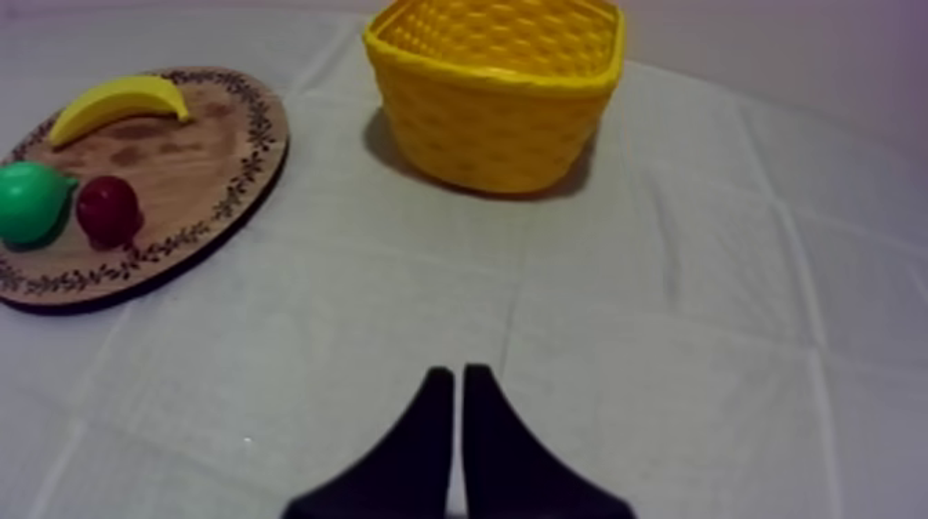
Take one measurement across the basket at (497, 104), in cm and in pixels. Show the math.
Physical size: about 15.5 cm
Opposite edges: (381, 98), (611, 98)
Apparent size = 611 - 381 = 230 px
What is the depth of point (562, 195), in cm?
40.5
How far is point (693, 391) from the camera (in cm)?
29.6
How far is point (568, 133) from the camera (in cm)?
34.6
